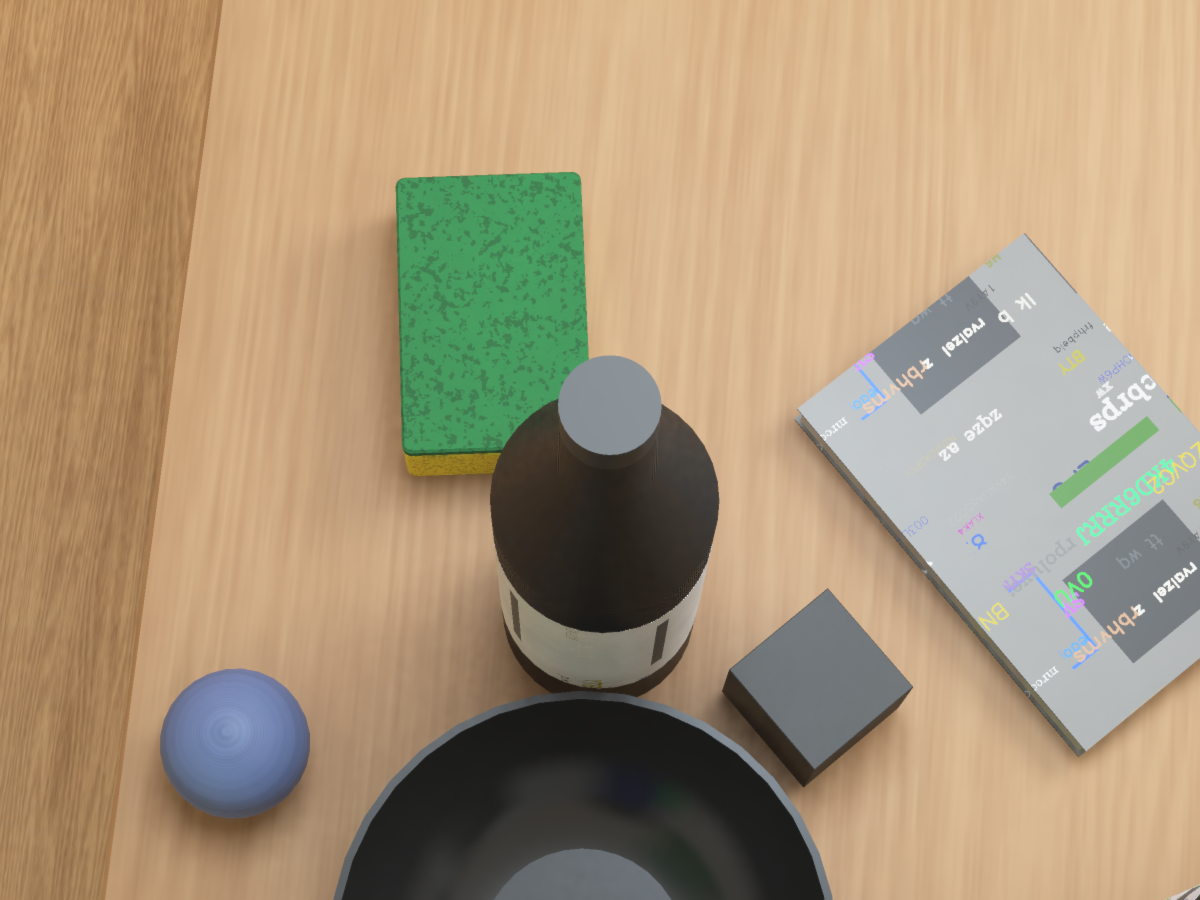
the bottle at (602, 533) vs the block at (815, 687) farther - the block
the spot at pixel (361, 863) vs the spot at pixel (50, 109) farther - the spot at pixel (50, 109)
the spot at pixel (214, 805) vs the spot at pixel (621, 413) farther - the spot at pixel (214, 805)
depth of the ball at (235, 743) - 100cm
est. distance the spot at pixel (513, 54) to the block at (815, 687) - 30cm
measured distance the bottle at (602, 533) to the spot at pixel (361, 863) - 22cm
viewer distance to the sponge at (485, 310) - 106cm
